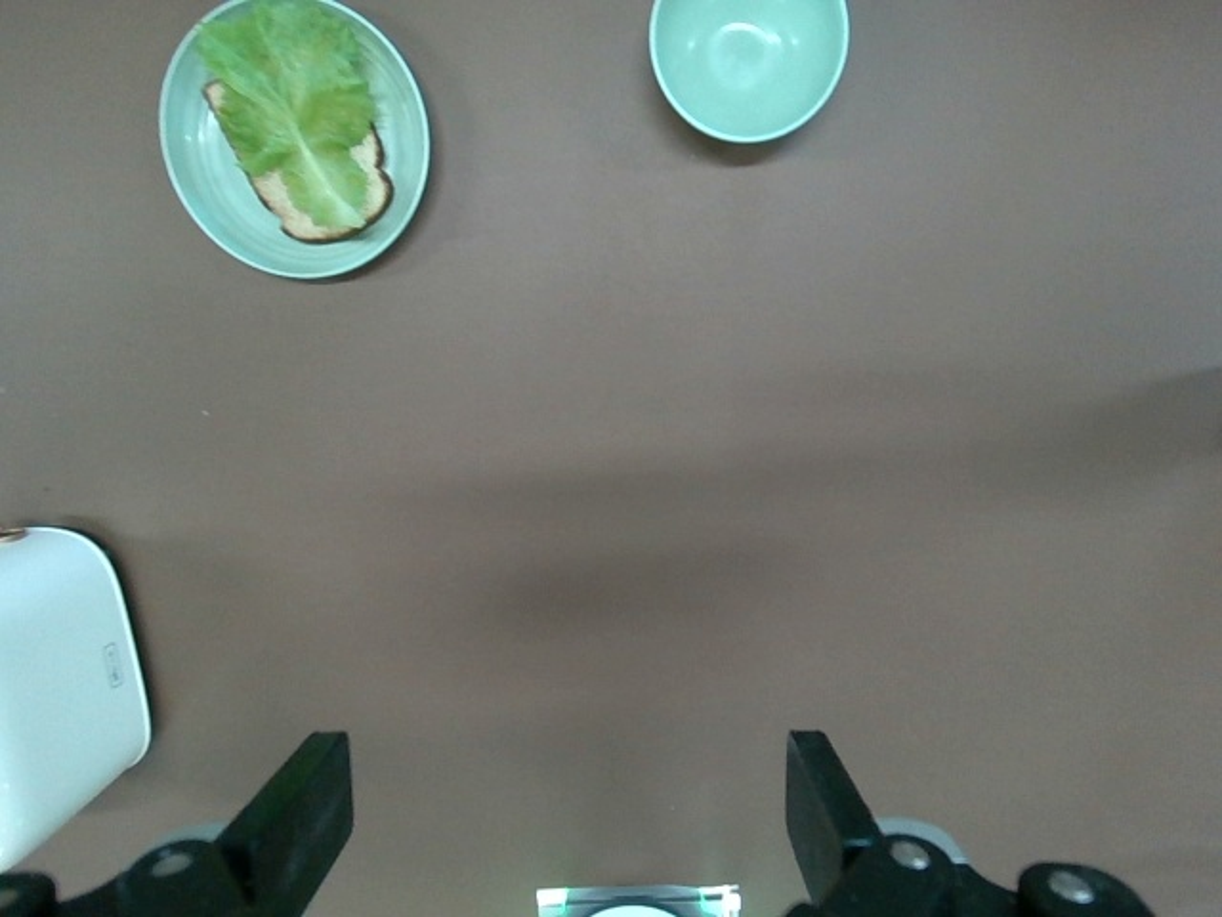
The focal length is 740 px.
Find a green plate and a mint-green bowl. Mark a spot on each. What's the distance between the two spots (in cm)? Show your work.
Green plate: at (214, 190), depth ~ 56.1 cm
Mint-green bowl: at (749, 67), depth ~ 53.9 cm
Difference in the image plane ~ 41.2 cm
Depth difference = 56.1 - 53.9 = 2.2 cm
Straight-line distance = sqrt(difference in the image plane**2 + depth difference**2) = sqrt(41.2**2 + 2.2**2) = 41.3 cm
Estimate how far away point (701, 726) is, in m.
0.671
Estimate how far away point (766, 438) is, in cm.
61.1
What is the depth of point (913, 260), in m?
0.578
